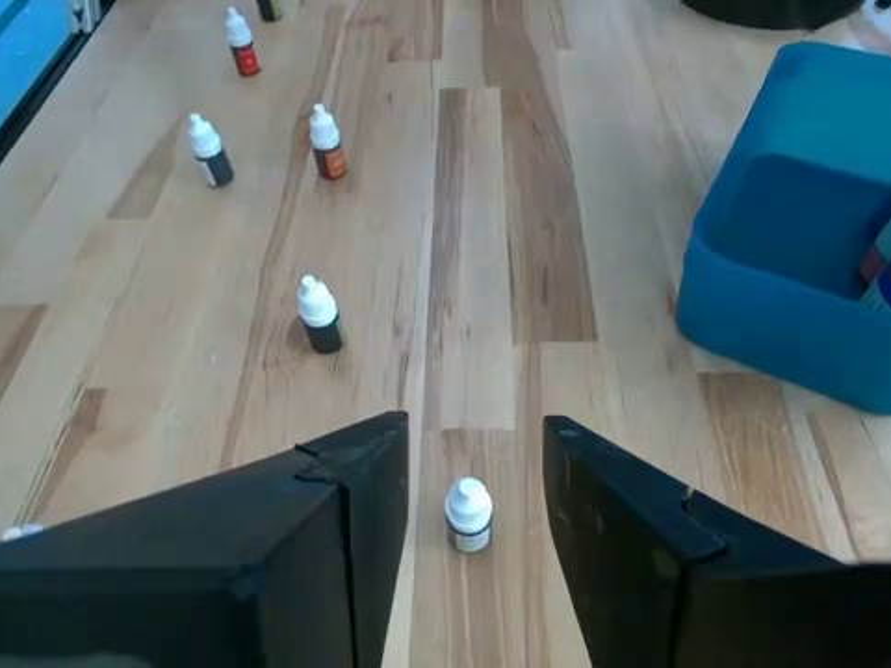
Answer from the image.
the white cap at (316,303) left-right relation to gripper: left
lens-to-white cap at (316,303) distance: 285mm
